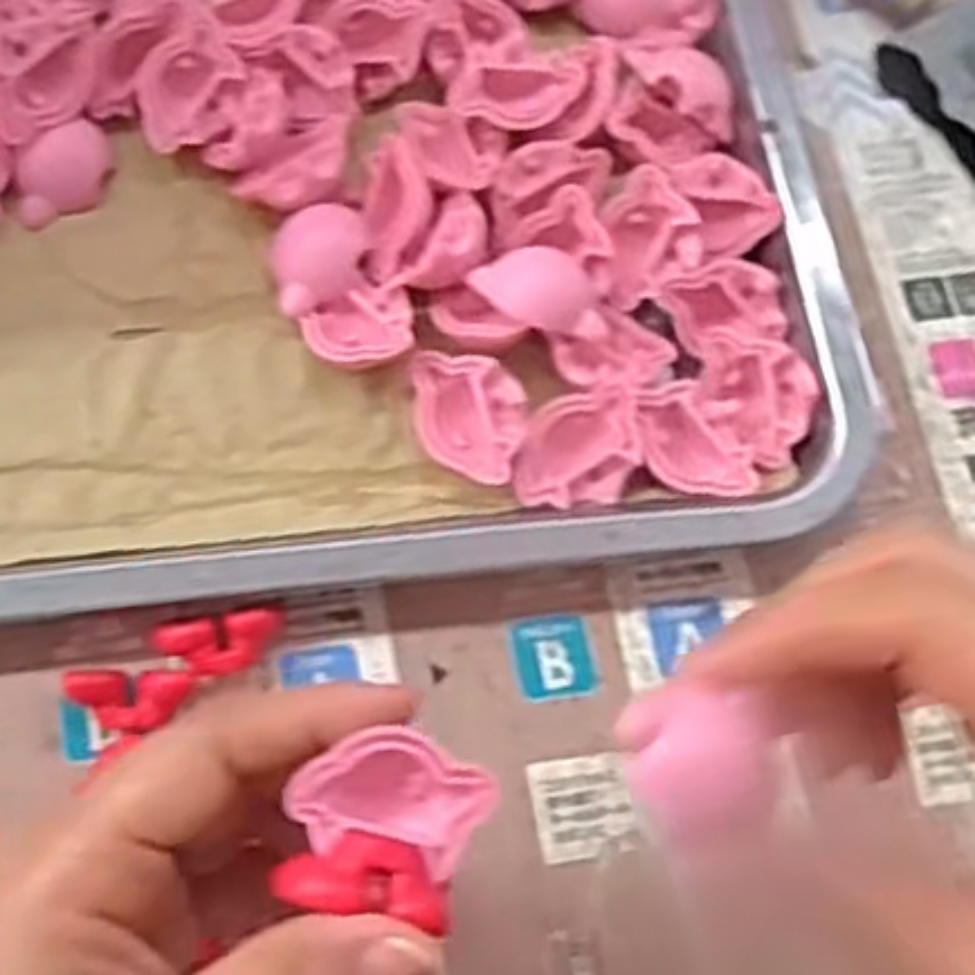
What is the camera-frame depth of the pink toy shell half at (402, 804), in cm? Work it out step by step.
Edges: (293, 773), (455, 872)
True size across the line of sight ≈ 3.5 cm
Apparent size = √((455 - 293)² + (872 - 773)²) = 190 px
Focal length ≈ 1380 px
Depth = focal length × true size / apparent size = 1380 × 3.5 / 190 = 25.4 cm
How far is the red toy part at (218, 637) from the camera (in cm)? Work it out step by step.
Edges: (153, 647), (284, 623)
True size across the line of sight ≈ 3.3 cm
Apparent size = √((284 - 153)² + (647 - 623)²) = 133 px
Depth = focal length × true size / apparent size = 1380 × 3.3 / 133 = 34.2 cm
